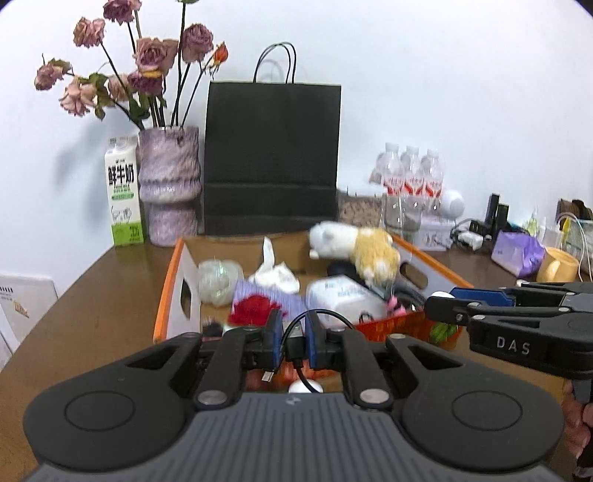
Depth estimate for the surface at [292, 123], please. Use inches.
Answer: 19.0
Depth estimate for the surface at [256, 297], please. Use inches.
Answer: 11.3
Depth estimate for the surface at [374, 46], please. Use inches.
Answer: 20.6
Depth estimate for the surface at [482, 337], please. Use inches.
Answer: 4.6
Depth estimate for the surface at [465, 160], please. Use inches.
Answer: 26.0
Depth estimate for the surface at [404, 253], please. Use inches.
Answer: 15.9
